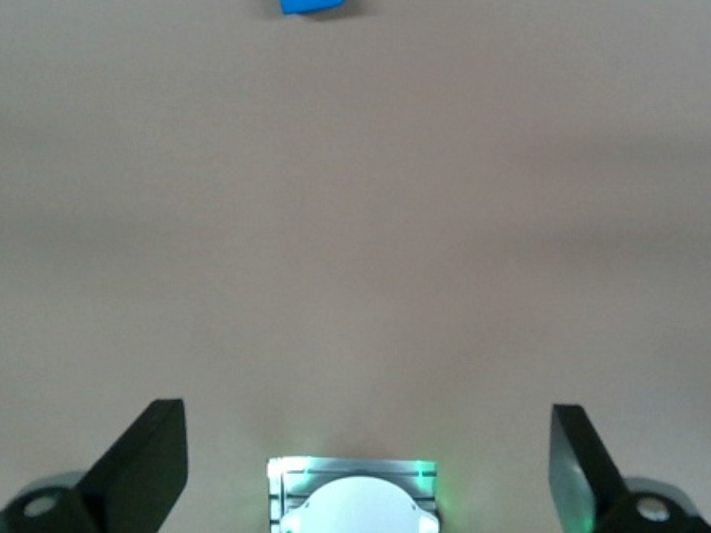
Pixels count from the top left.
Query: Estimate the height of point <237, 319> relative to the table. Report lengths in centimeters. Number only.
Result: 0.0
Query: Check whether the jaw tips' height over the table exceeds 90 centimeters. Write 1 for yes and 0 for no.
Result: 0
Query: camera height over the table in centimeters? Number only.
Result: 57.4
